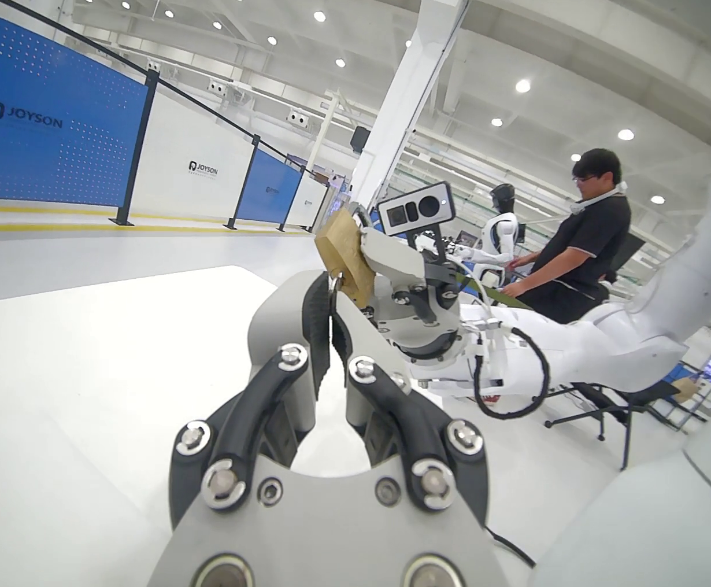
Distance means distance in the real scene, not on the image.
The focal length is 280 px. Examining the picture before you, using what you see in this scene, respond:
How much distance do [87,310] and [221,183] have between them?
3.193m

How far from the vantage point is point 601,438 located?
8.163 ft

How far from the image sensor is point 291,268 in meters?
3.016

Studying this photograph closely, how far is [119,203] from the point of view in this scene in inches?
79.29

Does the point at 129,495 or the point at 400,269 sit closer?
the point at 400,269

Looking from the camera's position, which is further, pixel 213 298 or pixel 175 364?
pixel 213 298

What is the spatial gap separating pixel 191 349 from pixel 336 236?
340 mm

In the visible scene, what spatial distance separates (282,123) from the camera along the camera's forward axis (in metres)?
5.921

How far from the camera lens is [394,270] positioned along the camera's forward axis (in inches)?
5.97

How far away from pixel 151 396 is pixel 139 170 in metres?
2.588

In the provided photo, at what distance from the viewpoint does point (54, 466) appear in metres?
0.178

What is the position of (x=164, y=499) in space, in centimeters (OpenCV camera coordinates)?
(-15.4, 16.8, 20.1)

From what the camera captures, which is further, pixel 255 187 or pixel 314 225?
pixel 314 225

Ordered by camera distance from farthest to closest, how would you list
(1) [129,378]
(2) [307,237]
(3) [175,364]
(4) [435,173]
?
(4) [435,173] → (2) [307,237] → (3) [175,364] → (1) [129,378]

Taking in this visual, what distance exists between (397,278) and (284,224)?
4825 mm

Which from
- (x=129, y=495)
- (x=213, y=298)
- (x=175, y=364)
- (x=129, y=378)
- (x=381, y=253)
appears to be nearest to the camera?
(x=381, y=253)

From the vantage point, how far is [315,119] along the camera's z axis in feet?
19.401

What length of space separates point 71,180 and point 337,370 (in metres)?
2.329

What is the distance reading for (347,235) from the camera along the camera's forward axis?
5.36 inches

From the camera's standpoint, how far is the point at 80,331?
299 millimetres

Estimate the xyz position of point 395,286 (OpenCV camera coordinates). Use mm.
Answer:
(24, -4, 171)

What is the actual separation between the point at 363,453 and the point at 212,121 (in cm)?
315.1

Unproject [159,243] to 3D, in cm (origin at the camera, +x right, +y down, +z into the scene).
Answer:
(-152.1, -39.3, 203.4)
